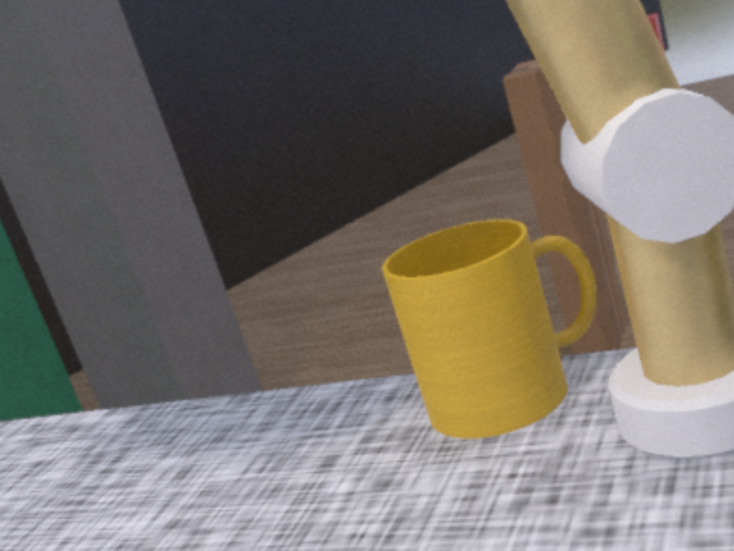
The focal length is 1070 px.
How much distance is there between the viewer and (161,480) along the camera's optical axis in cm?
73.1

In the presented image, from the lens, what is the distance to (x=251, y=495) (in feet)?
2.19

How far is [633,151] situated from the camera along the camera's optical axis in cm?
50.7

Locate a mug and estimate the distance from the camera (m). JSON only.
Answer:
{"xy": [483, 325], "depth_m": 0.624}

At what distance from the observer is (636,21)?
0.51 m

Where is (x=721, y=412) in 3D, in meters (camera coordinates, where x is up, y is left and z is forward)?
(-0.070, -0.181, 0.541)

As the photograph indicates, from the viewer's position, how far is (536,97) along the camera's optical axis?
2334 millimetres

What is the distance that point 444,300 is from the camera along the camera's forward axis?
2.037ft

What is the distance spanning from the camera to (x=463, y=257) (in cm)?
70.3

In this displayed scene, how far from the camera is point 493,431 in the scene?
64.5cm
